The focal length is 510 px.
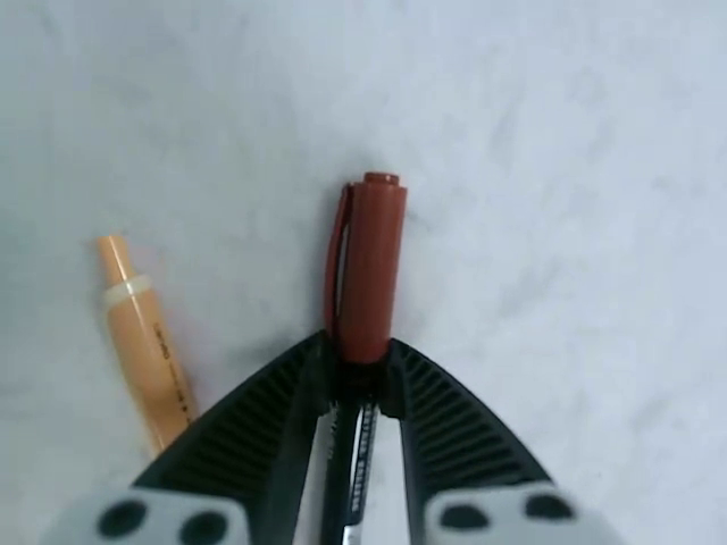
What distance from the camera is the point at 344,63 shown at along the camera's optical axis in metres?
0.119

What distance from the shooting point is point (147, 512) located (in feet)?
0.239

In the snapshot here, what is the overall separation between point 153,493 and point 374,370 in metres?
0.058

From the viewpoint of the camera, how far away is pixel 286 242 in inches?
4.92

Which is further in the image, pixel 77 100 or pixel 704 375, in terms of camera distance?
pixel 704 375

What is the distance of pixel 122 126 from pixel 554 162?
10.4 cm

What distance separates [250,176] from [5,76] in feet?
0.188

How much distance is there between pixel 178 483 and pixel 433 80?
0.100 metres

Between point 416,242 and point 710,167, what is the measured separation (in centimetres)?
7.9

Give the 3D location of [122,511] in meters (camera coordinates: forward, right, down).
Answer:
(0.073, -0.036, 0.034)

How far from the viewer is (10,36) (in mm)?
112

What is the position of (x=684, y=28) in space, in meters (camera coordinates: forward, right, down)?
(0.126, 0.076, -0.060)

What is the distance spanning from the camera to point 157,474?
0.085 m

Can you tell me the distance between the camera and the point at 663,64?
0.127 meters

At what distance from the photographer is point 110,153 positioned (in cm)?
11.8

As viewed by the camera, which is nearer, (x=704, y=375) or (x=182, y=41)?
(x=182, y=41)

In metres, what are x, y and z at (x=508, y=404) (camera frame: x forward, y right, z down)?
(0.139, 0.036, 0.036)

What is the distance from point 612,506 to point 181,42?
166mm

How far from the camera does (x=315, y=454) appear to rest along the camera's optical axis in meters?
0.132

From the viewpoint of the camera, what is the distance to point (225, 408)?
0.327 ft

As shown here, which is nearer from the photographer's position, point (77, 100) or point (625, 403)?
point (77, 100)
